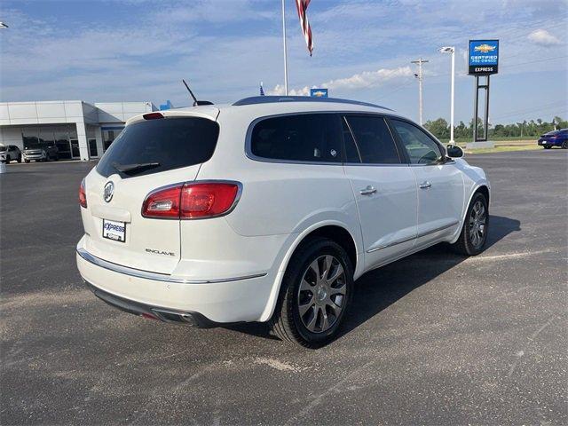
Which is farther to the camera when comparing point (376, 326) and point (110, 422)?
point (376, 326)

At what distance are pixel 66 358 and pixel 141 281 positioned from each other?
1.08 metres

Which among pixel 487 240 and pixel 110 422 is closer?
pixel 110 422

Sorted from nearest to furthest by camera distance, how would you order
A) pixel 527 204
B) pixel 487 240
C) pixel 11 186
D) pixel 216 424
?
pixel 216 424 < pixel 487 240 < pixel 527 204 < pixel 11 186

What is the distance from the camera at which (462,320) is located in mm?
3787

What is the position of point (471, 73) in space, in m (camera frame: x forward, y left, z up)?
(41.25, -17.26, 12.86)

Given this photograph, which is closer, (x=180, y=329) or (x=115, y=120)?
(x=180, y=329)

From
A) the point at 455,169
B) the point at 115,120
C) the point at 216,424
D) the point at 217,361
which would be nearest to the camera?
the point at 216,424

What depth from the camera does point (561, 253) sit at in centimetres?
568

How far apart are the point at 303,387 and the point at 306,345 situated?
49cm

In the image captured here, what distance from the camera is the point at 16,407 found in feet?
9.16

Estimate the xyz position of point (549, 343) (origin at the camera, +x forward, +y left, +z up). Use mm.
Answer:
(3344, -1982, -976)

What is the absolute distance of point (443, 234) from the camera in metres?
4.95

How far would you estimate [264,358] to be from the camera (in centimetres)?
329

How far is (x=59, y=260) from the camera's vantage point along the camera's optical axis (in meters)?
6.11

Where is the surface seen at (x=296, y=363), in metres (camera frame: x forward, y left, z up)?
(3.21, -0.09, -1.08)

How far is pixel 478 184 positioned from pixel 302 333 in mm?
3413

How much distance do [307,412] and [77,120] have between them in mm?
49186

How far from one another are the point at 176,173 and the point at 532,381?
8.66 feet

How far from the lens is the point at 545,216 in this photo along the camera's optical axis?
8047 millimetres

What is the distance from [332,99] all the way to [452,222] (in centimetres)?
211

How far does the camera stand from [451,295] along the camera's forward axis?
4.35 metres

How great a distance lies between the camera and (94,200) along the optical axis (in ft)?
11.2
